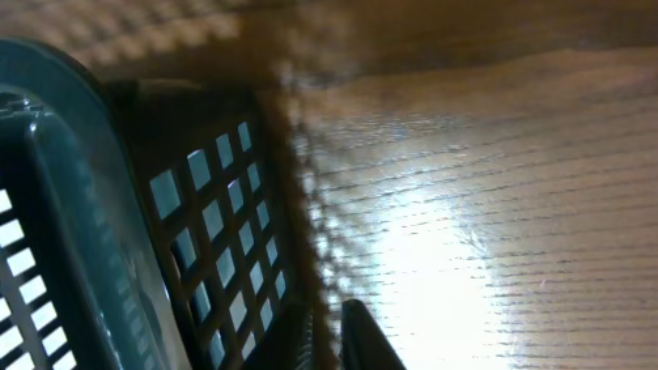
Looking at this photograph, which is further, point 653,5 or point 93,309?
point 93,309

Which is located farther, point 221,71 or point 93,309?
point 93,309

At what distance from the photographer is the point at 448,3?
12.0 centimetres

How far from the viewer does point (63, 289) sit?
16.7cm

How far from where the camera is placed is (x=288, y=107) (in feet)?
0.466

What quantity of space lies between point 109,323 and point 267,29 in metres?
0.141

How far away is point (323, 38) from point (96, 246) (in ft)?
0.402

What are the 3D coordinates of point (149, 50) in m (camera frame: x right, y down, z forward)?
(-0.063, -0.047, 0.146)

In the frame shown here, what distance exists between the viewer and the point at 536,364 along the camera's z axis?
0.505ft

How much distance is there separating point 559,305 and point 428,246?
4.8 centimetres

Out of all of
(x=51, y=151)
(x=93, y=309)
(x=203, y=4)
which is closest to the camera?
(x=203, y=4)

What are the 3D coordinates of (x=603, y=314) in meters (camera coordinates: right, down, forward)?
(0.091, 0.043, 0.142)

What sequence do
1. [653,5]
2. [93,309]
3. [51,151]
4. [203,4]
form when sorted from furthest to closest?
[93,309] > [51,151] > [203,4] > [653,5]

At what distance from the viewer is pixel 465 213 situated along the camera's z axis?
140 millimetres

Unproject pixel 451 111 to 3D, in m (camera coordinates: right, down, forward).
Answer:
(0.038, -0.023, 0.130)

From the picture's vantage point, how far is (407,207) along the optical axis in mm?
144

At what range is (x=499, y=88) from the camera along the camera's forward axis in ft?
0.410

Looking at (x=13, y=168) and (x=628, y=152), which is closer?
(x=628, y=152)

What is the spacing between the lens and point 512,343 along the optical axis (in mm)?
153

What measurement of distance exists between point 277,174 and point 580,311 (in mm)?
112

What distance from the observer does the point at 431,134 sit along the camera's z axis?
0.440 ft

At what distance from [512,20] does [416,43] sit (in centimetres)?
2.7

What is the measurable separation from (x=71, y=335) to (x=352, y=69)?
15.2 cm
